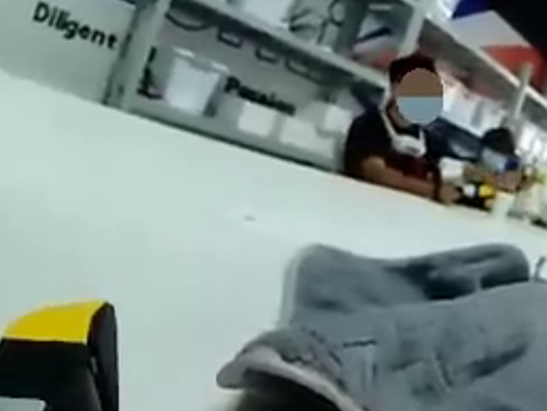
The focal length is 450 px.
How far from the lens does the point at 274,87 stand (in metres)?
3.003

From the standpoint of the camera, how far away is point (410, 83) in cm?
186.4

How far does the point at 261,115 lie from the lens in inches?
95.72

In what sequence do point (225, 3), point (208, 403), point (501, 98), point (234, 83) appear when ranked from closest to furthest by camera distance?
point (208, 403), point (225, 3), point (234, 83), point (501, 98)

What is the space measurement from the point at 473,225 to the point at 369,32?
8.146 feet

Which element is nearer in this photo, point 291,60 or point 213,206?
point 213,206

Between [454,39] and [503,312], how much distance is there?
3.116 metres

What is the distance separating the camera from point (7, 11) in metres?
2.020

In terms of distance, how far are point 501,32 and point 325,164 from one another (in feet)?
9.764

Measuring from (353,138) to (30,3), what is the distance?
190.8 cm

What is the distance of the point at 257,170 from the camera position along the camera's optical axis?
84.3 centimetres

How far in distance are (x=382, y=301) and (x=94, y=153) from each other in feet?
1.233

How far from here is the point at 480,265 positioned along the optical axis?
14.10 inches

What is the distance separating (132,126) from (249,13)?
1.531 m

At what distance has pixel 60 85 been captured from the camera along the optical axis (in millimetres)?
2337

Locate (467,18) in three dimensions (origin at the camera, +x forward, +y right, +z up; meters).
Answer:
(3.744, 1.837, 1.768)

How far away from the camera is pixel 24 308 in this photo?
183 millimetres

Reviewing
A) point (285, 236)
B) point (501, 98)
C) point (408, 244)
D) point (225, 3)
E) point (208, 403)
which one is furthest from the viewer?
point (501, 98)

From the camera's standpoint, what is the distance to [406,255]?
0.554 m

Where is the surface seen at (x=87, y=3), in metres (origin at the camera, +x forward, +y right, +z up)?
(2.236, -1.110, 1.072)

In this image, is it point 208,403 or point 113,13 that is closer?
point 208,403

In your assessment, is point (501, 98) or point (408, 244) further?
point (501, 98)

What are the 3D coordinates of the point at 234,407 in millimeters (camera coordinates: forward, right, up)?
(168, -19, -82)
